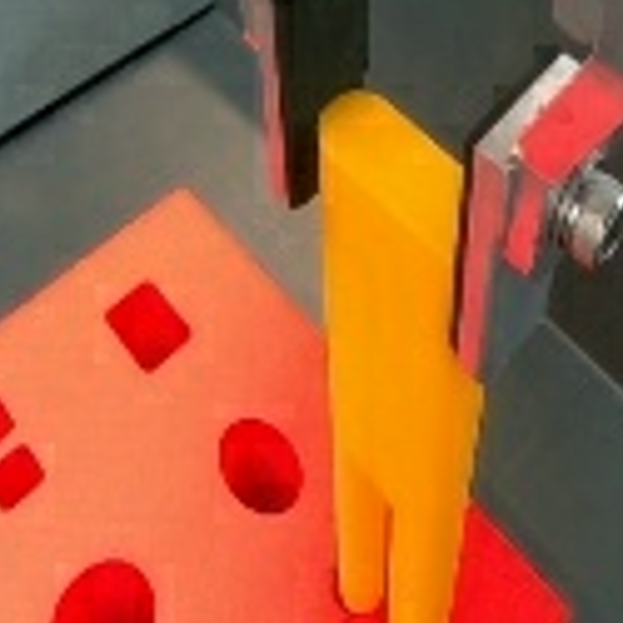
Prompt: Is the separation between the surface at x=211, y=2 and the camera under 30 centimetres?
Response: No.

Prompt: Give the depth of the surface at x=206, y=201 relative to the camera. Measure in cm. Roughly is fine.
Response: Approx. 44 centimetres.

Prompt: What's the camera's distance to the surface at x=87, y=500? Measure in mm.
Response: Approx. 289 millimetres.

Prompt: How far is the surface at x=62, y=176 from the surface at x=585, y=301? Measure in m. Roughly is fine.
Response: Approx. 0.29 metres.

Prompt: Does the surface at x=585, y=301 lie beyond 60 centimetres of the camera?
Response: No.

